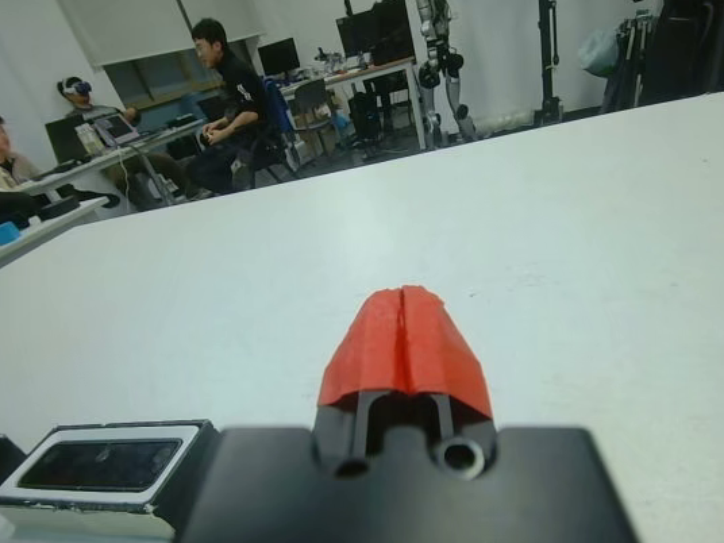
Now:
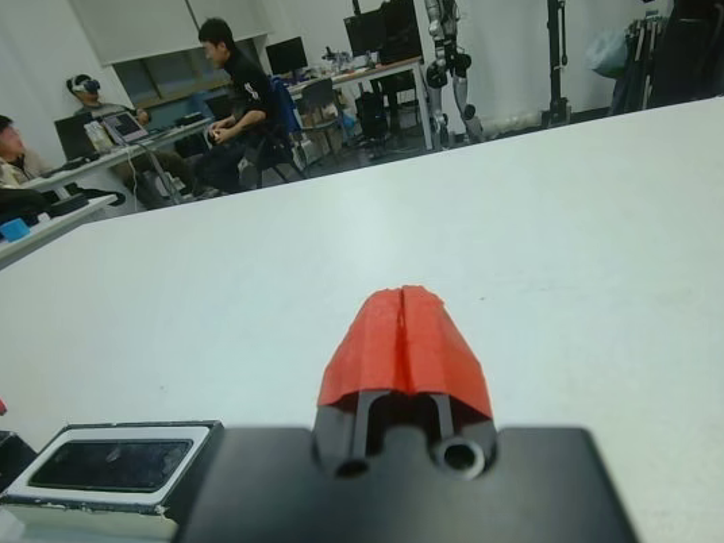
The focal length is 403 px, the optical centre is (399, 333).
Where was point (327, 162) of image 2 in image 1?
[320, 163]
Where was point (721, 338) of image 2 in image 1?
[710, 331]
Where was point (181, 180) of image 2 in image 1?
[174, 182]
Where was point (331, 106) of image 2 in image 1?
[324, 106]
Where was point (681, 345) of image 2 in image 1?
[670, 338]
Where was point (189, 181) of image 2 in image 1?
[182, 183]
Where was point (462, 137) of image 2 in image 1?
[455, 136]
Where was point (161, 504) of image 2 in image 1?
[149, 503]
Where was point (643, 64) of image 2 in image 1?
[634, 63]
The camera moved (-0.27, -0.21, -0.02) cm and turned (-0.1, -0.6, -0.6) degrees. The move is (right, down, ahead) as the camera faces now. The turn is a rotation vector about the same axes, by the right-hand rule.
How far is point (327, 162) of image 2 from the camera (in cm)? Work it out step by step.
Match in image 1: (320, 163)
Lens distortion: small
Without the rotation = (320, 163) rotated by (0.1, 0.6, 0.6) degrees = (326, 162)
Disparity in x = 326 - 327 = -1 px, too small to triangulate
Depth ≈ 325.3 cm
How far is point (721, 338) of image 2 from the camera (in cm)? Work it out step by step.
Match in image 1: (710, 331)
Lens distortion: small
Without the rotation = (710, 331) rotated by (0.1, 0.6, 0.6) degrees = (717, 334)
Disparity in x = 717 - 721 = -4 px, too small to triangulate
Depth ≈ 19.5 cm
